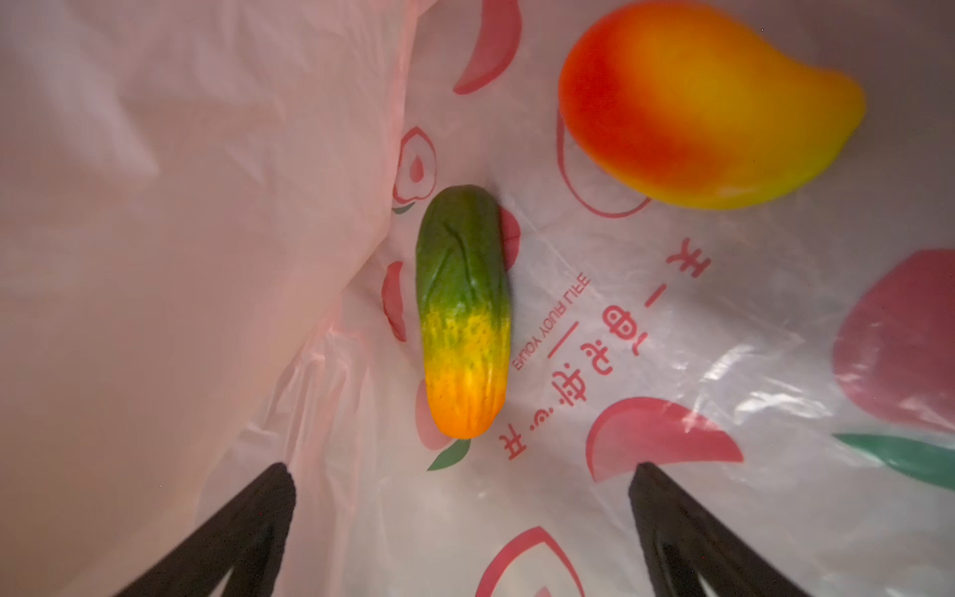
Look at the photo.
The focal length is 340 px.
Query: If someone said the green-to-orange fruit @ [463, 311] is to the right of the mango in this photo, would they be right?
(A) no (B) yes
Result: (A) no
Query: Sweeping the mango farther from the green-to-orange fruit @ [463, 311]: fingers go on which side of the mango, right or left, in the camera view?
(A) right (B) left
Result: (B) left
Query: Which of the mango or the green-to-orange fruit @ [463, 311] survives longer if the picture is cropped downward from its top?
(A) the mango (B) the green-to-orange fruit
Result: (B) the green-to-orange fruit
